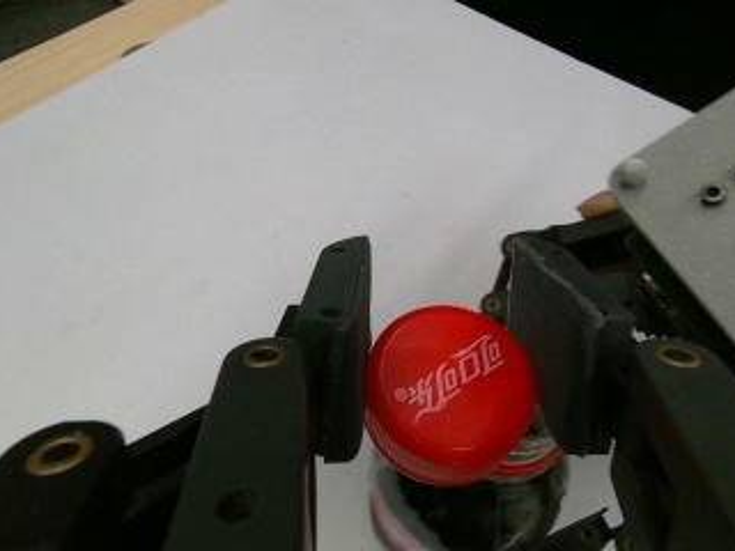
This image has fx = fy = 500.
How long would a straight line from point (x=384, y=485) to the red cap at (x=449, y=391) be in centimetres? 7.8 cm.
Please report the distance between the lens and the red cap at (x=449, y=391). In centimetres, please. 8.8 cm.
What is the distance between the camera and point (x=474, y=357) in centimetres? 9.1 cm.
